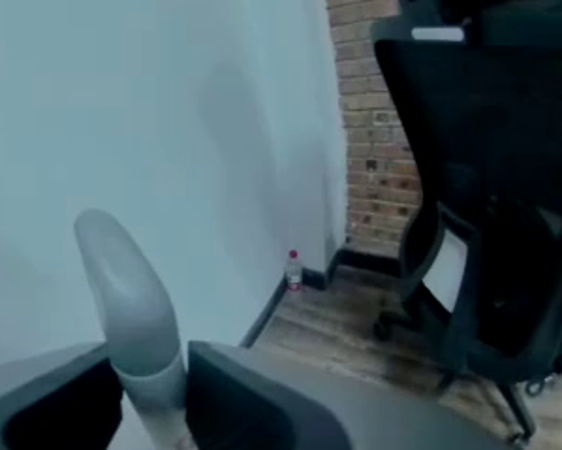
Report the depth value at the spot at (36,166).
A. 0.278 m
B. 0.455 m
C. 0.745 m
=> A
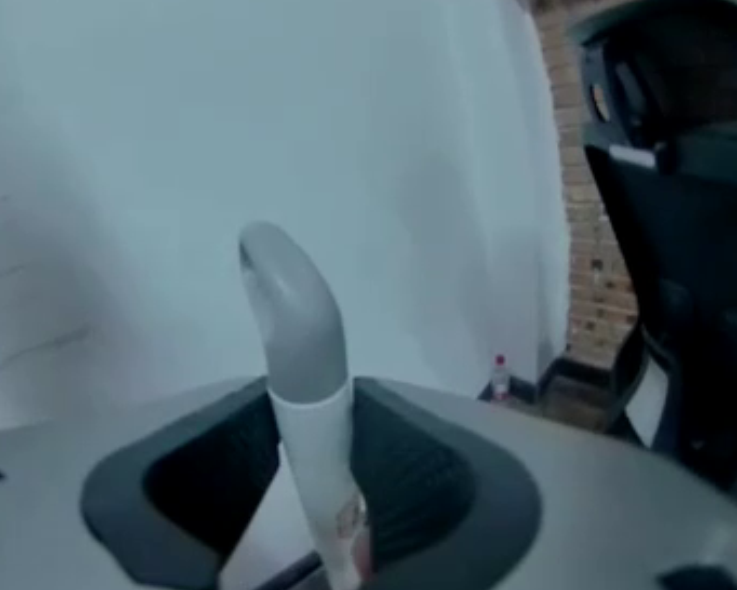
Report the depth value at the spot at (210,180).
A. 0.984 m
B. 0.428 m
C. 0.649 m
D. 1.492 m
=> B
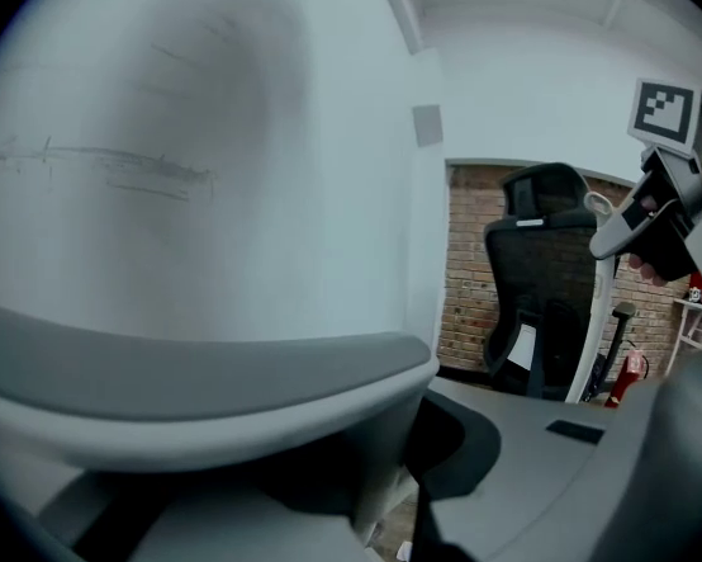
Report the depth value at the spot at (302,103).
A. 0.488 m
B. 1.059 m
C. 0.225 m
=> C
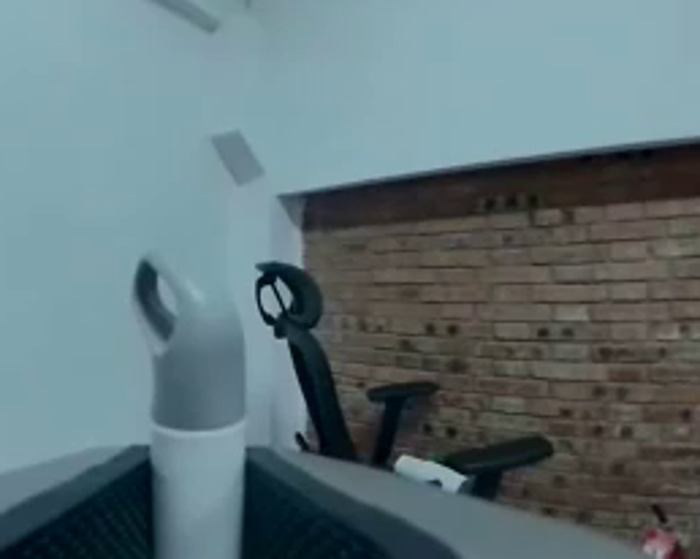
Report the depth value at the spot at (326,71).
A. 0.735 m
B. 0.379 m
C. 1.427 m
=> C
